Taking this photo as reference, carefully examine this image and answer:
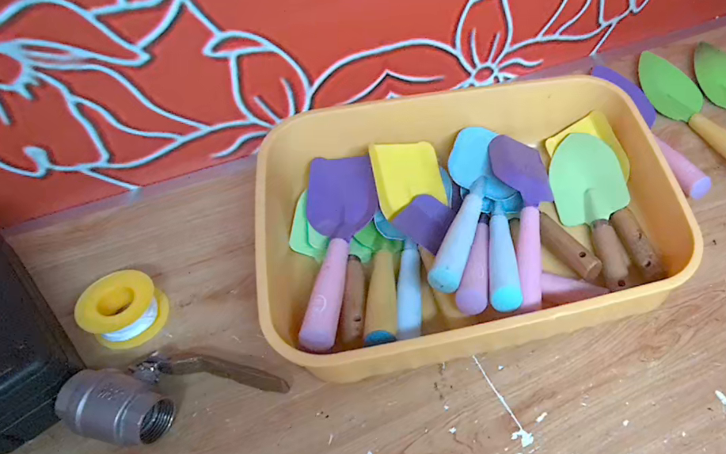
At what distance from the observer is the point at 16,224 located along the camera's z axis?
623 millimetres

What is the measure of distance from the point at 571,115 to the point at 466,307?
9.44 inches

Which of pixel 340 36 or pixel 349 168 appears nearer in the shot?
pixel 349 168

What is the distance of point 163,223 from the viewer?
588mm

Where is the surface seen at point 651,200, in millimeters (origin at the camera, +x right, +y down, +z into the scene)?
(269, -27, 455)

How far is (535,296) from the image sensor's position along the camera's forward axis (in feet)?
1.337

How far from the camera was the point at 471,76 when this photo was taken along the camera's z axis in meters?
0.655

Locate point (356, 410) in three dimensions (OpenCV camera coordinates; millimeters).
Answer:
(-2, 137, 433)

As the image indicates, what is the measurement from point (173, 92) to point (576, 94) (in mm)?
383

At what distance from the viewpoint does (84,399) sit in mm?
434

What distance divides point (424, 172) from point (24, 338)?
318 millimetres

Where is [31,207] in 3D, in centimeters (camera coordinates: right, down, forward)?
(-29.7, -1.1, 62.8)

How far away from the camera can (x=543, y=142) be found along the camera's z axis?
54.1 cm

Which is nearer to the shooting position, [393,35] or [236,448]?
[236,448]

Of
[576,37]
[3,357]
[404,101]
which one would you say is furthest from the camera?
[576,37]

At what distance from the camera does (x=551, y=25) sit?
638 millimetres

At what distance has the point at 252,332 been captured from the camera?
0.496 meters

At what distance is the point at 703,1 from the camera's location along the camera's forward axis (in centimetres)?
66.7

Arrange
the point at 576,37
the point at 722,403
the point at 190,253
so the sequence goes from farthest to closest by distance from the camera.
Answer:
the point at 576,37 > the point at 190,253 > the point at 722,403

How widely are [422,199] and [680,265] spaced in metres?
0.238

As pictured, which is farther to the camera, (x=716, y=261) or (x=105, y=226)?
(x=105, y=226)

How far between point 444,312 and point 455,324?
1.4 centimetres

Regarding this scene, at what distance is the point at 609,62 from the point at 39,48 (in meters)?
0.581
